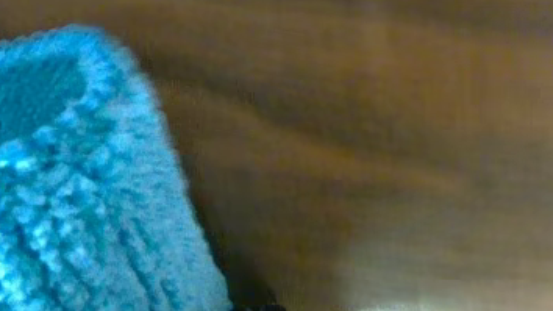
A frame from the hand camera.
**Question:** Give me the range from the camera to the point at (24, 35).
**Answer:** 3.2 in.

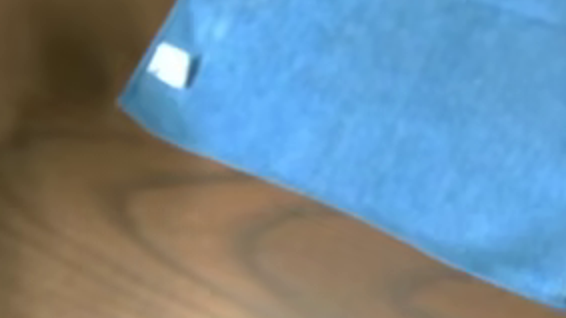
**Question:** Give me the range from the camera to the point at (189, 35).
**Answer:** 17.2 in.

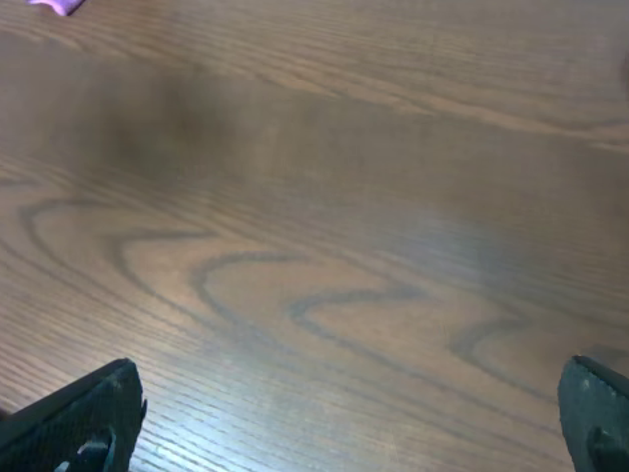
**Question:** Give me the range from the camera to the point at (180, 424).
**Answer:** 13.7 in.

